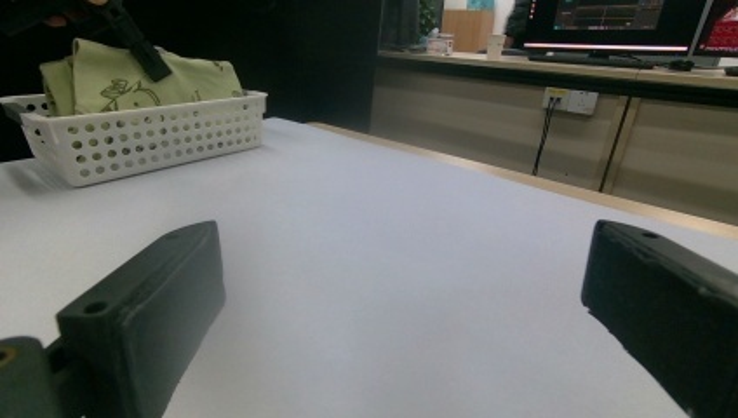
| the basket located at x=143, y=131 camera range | 42.1 centimeters. |
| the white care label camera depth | Not in view. |
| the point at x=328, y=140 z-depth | 58.0 centimeters. |
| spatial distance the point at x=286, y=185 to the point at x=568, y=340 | 30.7 centimeters. |
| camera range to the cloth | 42.7 centimeters. |
